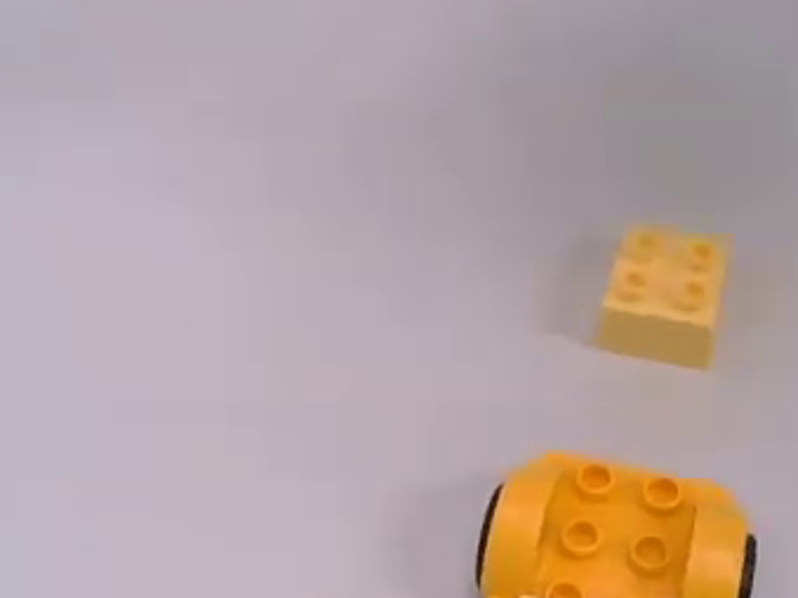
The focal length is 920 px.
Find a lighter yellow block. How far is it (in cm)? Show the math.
Position in the image: (657, 316)
Opposite edges: (651, 357), (673, 232)
Size in the image = sqrt((673 - 651)**2 + (357 - 232)**2) = 127 px
Actual size ~ 3.9 cm
Depth = focal length * actual size / size in the image = 920 * 3.9 / 127 = 28.3 cm
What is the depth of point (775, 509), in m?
0.236
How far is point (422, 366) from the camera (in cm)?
27.5
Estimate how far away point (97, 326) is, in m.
0.298
